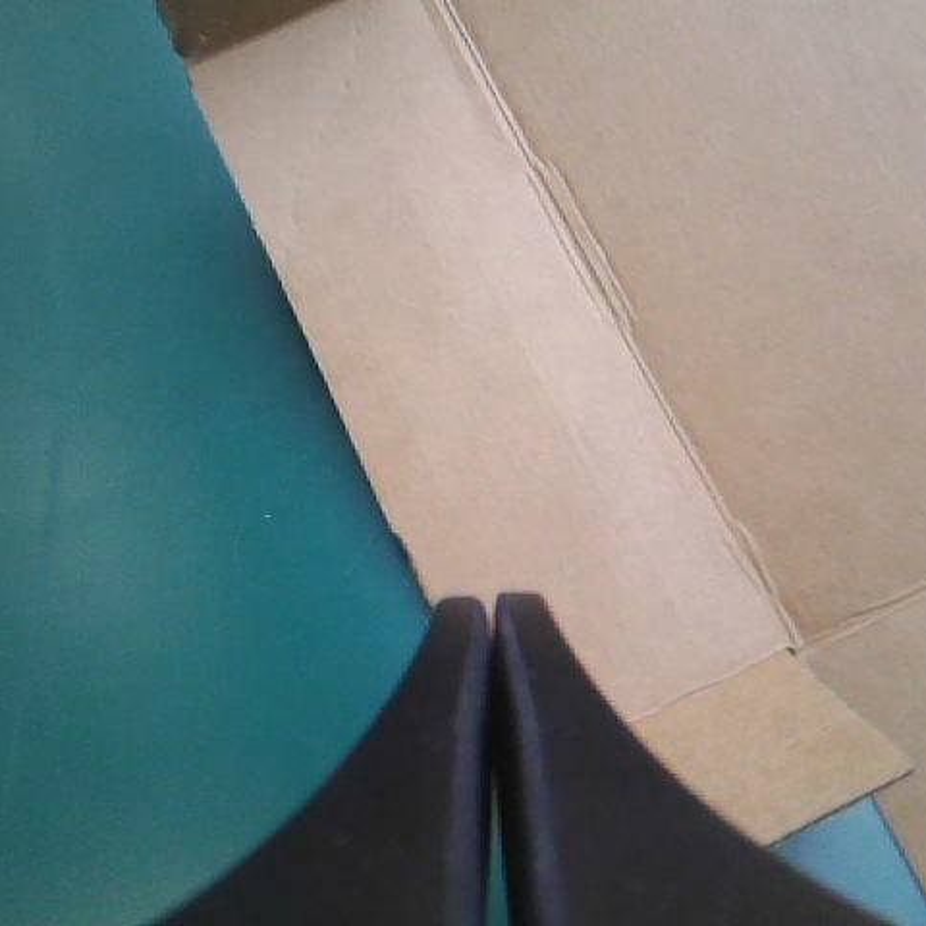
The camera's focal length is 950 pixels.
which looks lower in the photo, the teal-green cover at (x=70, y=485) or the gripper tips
The gripper tips are lower in the photo.

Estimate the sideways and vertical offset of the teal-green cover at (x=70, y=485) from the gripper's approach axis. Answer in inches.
Move the gripper 6.1 inches left and 3.2 inches down.

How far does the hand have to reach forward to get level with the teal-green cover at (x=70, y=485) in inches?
Looks like 9.0 inches.

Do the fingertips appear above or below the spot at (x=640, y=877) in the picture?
The fingertips appear above the spot at (x=640, y=877) in the picture.

